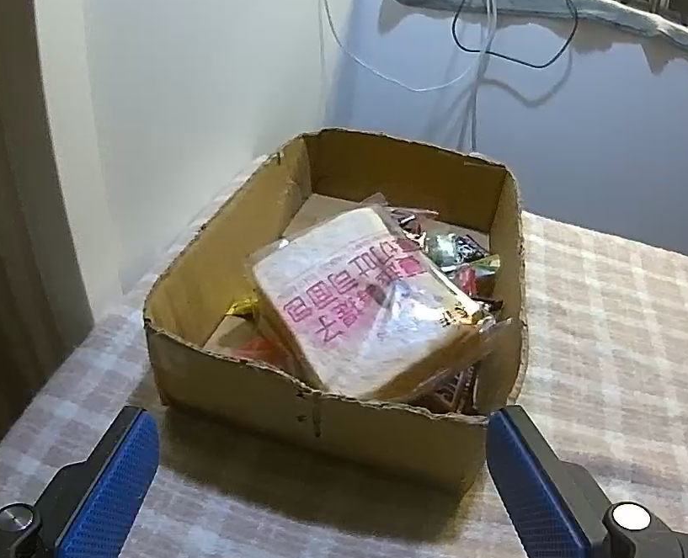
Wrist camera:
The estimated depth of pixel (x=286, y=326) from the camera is 9.9 inches.
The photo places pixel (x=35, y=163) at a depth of 9.2 inches.
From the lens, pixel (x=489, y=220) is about 16.2 inches away.
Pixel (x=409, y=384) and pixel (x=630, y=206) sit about 29.9 inches from each other.
